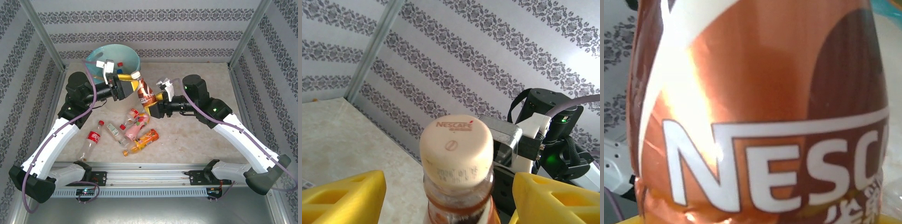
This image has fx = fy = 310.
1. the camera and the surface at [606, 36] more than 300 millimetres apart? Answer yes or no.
Yes.
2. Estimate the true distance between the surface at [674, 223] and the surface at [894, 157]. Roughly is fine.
461 millimetres.
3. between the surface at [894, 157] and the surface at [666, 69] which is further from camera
The surface at [894, 157].
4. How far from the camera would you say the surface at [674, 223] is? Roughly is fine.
55 millimetres.
